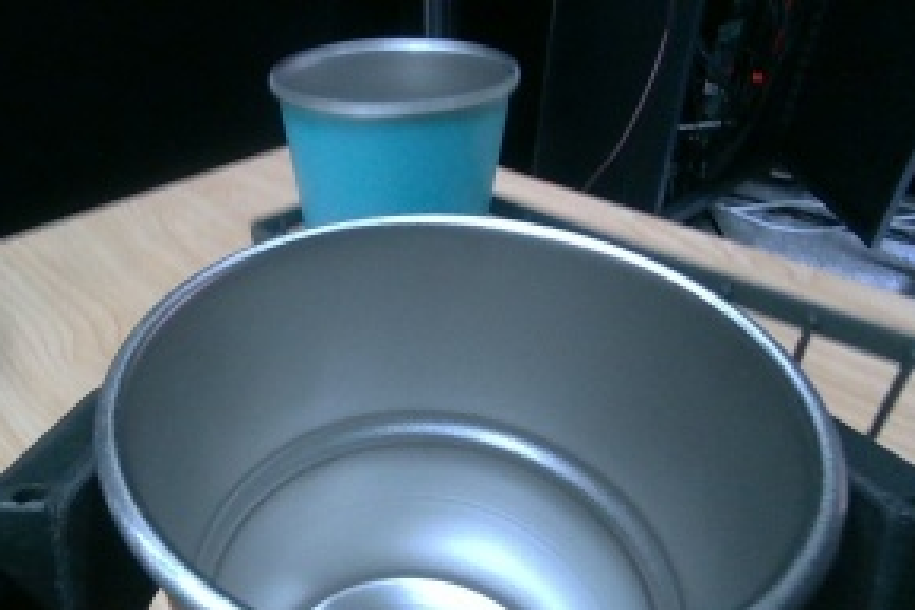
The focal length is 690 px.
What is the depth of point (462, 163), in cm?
21.9
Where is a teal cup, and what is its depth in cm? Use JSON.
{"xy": [398, 128], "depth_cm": 20.4}
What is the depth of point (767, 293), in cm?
21.8
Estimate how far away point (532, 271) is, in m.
0.107
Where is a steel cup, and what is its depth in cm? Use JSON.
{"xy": [468, 525], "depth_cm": 13.0}
